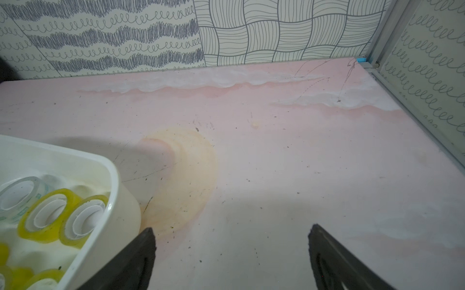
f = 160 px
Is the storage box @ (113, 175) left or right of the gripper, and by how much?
Left 3.9 inches

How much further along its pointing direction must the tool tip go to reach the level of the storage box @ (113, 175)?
Around 1.8 inches

